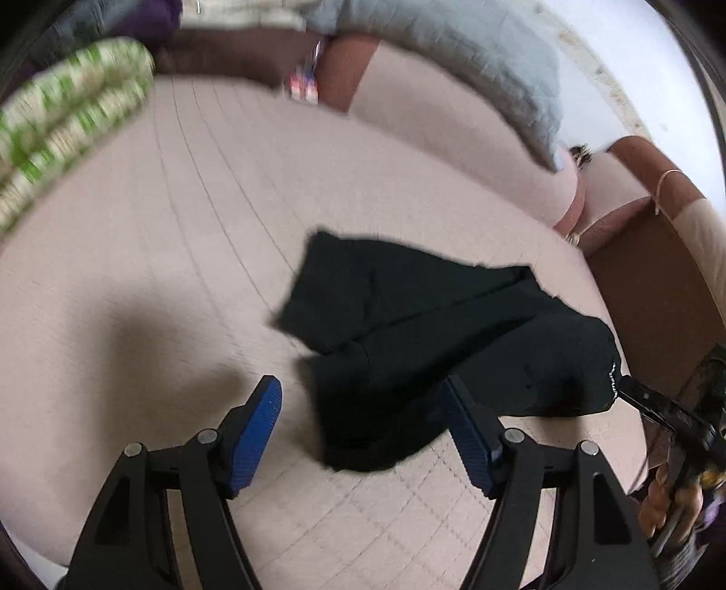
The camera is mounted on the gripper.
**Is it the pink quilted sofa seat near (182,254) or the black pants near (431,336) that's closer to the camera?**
the pink quilted sofa seat

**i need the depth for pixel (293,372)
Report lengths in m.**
0.174m

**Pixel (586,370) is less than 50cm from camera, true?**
yes

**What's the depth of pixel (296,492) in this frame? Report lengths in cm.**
13.2cm

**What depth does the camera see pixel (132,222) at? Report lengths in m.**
0.171m

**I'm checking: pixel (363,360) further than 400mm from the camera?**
no

